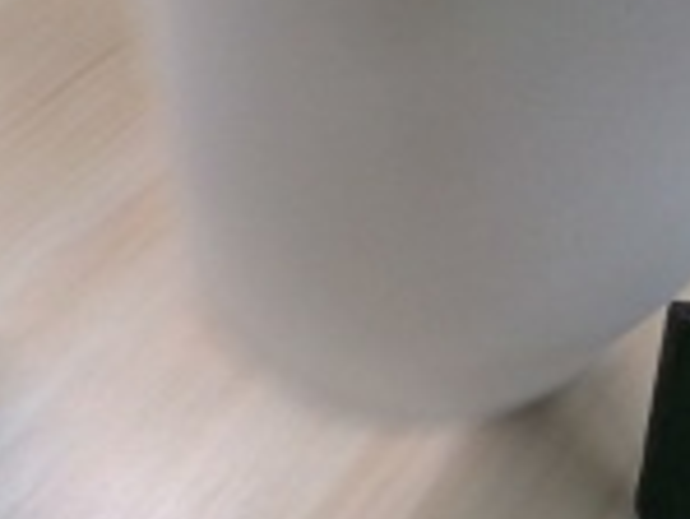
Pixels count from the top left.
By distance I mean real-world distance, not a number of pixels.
(1) I'd like to know the distance between pixel (113, 345) and pixel (48, 118).
Solution: about 3.4 centimeters
(2) What's the distance between pixel (25, 400) and pixel (585, 405)?
Solution: about 6.0 centimeters
(3) Work out how far pixel (585, 405) is from the camera's viewpoint.
Solution: about 11.2 centimeters
(4) Tell me the distance from the camera to pixel (622, 419).
Solution: about 11.0 centimeters
(5) Give me the direct distance from pixel (43, 396) to pixel (622, 419).
Solution: about 6.2 centimeters
(6) distance camera pixel (48, 118)
Solution: about 12.7 centimeters
(7) Please tell me the depth of pixel (25, 400) as seen from the camera.
Solution: about 10.7 centimeters
(8) Give the depth of pixel (113, 345) relative to the camera.
Solution: about 11.2 centimeters
